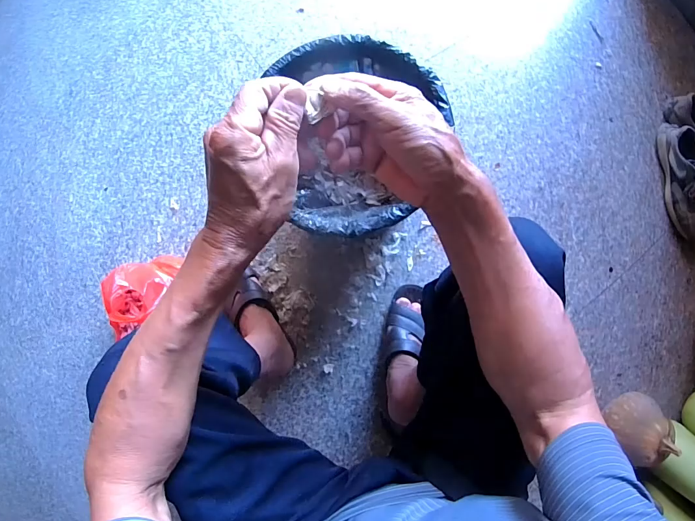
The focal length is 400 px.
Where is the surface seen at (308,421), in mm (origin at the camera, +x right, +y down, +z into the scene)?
(-77, 322, 755)

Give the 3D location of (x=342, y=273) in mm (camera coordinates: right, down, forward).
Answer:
(-10, 25, 762)

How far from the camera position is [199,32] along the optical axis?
2.688 ft

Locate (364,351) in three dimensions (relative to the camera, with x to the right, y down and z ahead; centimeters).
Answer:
(3.3, 17.4, 75.3)

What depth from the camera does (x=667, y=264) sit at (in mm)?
681

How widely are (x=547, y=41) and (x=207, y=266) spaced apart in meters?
0.877

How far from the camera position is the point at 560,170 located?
2.363 feet

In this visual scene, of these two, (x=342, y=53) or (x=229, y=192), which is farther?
(x=342, y=53)

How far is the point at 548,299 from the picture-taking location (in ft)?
0.965

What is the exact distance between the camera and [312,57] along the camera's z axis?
19.85 inches

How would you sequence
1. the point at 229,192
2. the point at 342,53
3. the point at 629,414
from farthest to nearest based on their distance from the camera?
1. the point at 629,414
2. the point at 342,53
3. the point at 229,192

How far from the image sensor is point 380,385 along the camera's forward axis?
0.728 meters

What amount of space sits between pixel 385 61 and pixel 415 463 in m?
0.523

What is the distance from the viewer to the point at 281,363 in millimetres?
695

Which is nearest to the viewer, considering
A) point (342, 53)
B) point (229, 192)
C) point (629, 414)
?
point (229, 192)

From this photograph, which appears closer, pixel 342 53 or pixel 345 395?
pixel 342 53

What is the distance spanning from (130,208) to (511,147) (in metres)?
0.835

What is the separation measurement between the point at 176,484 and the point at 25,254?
0.951 meters

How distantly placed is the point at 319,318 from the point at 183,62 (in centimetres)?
67.8

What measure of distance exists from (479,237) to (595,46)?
807 millimetres

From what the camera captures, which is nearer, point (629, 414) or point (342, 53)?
point (342, 53)

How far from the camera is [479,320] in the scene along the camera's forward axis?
31.9cm

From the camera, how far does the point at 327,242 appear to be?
763mm
